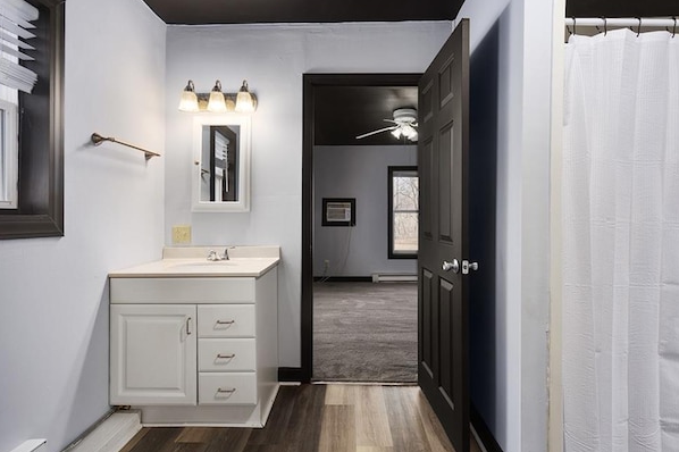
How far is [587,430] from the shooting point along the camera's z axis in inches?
58.8

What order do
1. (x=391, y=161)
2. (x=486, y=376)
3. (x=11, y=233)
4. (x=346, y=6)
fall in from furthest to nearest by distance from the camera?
(x=391, y=161)
(x=346, y=6)
(x=486, y=376)
(x=11, y=233)

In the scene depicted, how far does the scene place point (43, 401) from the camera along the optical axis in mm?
1628

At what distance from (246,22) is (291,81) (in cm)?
48

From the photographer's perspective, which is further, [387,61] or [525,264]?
[387,61]

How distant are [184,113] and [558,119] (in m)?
2.31

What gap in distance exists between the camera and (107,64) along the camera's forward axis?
2.08 m

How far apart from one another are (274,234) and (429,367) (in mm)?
1314

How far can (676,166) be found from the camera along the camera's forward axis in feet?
4.87

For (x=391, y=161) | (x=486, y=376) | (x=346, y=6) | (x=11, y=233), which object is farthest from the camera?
(x=391, y=161)

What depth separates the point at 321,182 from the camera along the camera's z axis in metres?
7.13

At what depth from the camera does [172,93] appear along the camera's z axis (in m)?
2.77

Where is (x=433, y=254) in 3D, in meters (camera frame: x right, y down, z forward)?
(0.54, 0.17, 2.28)

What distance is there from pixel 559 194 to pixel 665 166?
44cm

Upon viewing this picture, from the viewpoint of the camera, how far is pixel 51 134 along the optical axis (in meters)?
1.68

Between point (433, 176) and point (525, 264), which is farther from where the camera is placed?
point (433, 176)

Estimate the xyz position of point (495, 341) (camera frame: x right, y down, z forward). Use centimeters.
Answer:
(74, 55, 186)

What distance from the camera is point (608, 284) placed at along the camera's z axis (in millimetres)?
1490

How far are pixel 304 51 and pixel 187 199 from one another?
1.29 m

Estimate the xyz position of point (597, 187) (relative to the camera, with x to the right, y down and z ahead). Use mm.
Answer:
(981, -144, 1491)

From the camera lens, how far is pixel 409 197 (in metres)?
7.10

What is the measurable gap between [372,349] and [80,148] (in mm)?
2506

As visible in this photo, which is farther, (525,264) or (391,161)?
(391,161)
